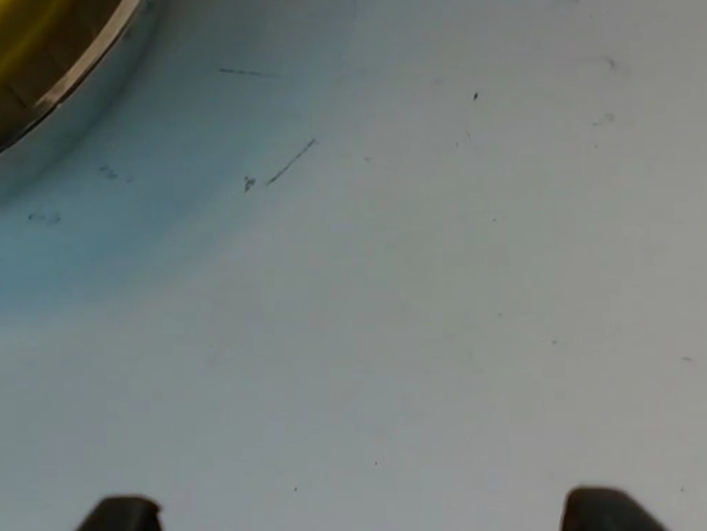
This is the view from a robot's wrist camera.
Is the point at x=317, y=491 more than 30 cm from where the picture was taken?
Yes
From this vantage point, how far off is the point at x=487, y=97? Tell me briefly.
The depth of the point at x=487, y=97 is 45.4 cm.
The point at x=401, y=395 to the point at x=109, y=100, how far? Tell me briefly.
Going straight from the point at x=401, y=395 to the point at x=109, y=100 covers 14.7 cm.
